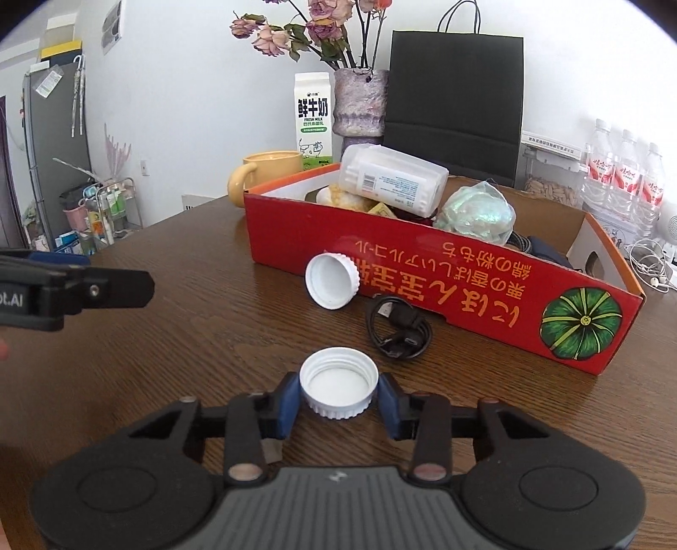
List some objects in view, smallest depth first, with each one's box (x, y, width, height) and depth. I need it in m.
1. red cardboard box: [245, 165, 400, 210]; 0.160 m
2. black coiled cable: [366, 295, 66, 65]; 0.192 m
3. clear plastic container: [338, 144, 111, 74]; 0.228 m
4. clear plastic container: [524, 146, 64, 63]; 0.390 m
5. yellow mug: [227, 151, 76, 57]; 0.414 m
6. black paper bag: [384, 32, 140, 154]; 0.432 m
7. gray flower vase: [333, 69, 56, 86]; 0.504 m
8. milk carton: [295, 72, 38, 98]; 0.517 m

